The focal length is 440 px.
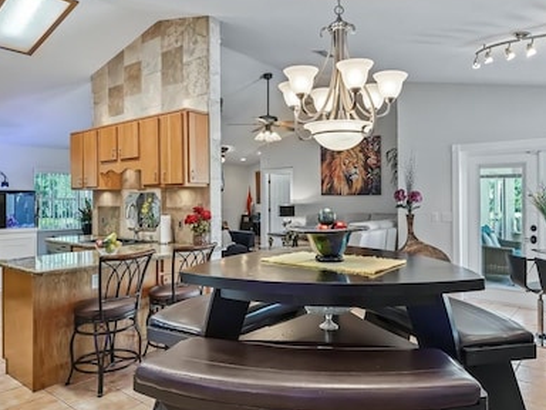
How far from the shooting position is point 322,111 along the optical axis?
8.81 feet

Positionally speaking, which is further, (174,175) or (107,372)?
(174,175)

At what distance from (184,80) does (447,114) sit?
338cm

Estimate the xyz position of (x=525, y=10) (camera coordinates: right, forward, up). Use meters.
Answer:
(1.78, 3.04, 1.36)

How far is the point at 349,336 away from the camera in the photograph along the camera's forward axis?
2211 millimetres

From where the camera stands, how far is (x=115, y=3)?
4.41 m

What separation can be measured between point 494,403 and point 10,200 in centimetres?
738

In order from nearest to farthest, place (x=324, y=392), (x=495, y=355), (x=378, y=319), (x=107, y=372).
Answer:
1. (x=324, y=392)
2. (x=495, y=355)
3. (x=378, y=319)
4. (x=107, y=372)

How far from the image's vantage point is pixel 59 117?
7.16 meters

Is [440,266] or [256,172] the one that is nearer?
[440,266]

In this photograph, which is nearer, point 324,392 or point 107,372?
point 324,392

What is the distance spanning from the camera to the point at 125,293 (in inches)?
148

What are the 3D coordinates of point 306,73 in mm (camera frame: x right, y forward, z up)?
(201, 2601, 774)

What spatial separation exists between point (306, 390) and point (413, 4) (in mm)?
2921

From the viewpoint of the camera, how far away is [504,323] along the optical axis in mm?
1969

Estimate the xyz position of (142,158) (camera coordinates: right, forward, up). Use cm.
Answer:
(-140, 489, 50)

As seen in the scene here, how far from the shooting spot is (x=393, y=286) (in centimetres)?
150

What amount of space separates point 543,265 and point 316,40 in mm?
2987

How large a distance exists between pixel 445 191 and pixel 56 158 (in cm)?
737

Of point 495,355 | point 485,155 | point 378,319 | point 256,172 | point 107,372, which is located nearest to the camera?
point 495,355

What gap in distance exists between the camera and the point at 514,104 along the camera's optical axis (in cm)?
519

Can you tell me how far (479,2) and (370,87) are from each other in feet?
3.64

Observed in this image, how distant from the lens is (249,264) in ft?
6.50
